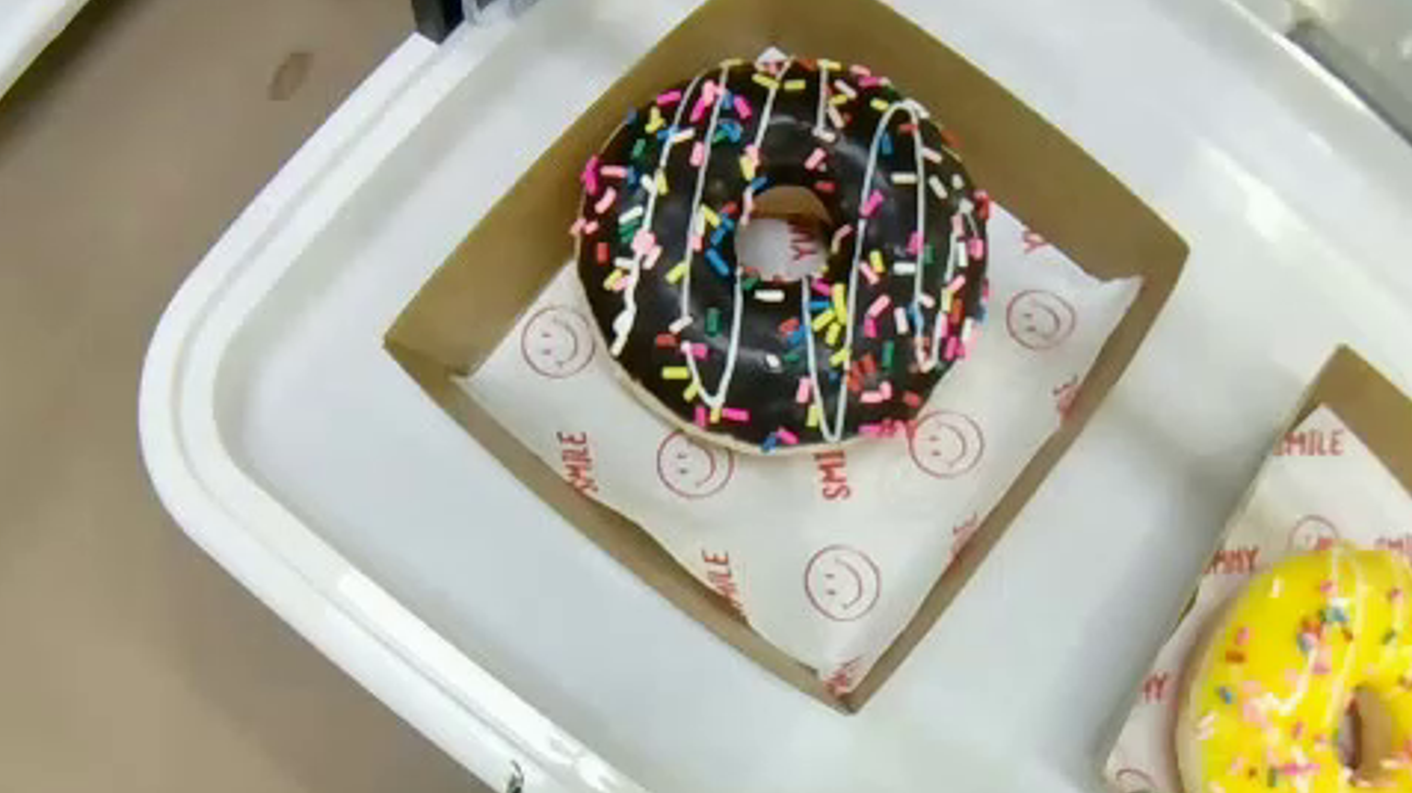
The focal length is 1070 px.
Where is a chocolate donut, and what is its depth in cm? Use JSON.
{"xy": [830, 356], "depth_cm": 22.0}
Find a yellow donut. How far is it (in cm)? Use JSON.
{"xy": [1336, 637], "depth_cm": 22.5}
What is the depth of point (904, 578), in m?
0.247
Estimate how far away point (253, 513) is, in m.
0.214
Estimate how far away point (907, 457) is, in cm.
25.3
